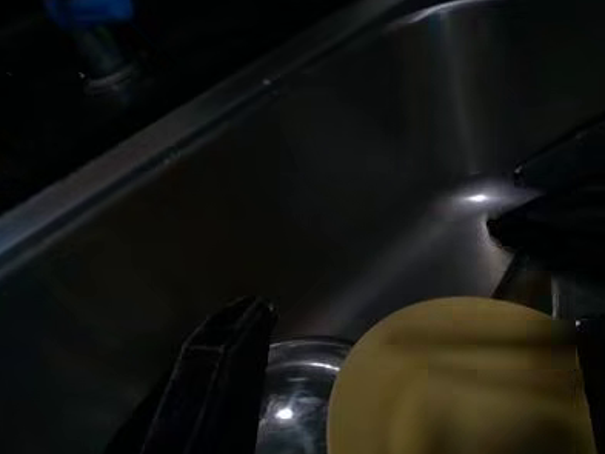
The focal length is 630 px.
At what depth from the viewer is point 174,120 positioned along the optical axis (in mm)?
410

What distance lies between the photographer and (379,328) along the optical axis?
363 mm

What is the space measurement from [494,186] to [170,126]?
0.877 feet

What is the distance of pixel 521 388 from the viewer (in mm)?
348

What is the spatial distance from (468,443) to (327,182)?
21.7 cm

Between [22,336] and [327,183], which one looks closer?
[22,336]

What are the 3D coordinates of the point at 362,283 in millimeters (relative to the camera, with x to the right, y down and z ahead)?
(49, 46, 497)

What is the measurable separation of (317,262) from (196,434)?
401 millimetres

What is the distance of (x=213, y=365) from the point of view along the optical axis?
8.7cm

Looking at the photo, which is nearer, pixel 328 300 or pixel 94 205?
pixel 94 205

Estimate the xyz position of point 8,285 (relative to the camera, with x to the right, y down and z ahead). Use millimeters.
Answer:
(-158, 32, 358)

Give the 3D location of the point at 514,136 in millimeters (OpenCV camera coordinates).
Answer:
(170, -73, 483)

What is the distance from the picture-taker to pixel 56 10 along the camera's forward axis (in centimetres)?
39.3

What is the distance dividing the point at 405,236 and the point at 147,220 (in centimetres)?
21.7

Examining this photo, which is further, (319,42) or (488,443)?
(319,42)

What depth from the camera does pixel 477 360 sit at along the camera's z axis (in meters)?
0.361

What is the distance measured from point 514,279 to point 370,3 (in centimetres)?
23.8

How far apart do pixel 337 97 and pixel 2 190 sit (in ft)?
0.729

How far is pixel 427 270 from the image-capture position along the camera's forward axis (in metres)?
0.505

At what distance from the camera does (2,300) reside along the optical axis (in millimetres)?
357

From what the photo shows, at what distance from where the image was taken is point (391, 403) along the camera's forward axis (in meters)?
0.333
